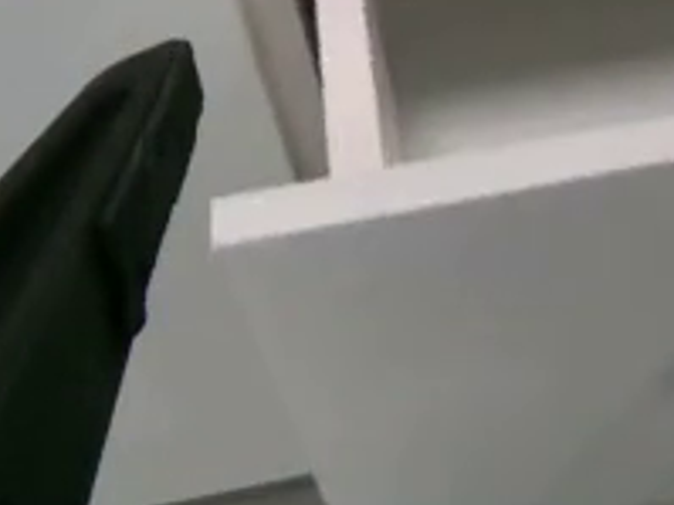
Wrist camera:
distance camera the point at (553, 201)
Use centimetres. About 31.3 cm.
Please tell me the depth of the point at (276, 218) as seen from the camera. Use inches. About 12.5 in.
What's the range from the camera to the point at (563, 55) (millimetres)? About 579 mm.
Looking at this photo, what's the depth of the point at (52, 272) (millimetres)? About 101 mm.
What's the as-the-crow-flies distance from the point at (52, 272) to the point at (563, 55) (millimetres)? About 510 mm.
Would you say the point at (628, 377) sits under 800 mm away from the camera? Yes.
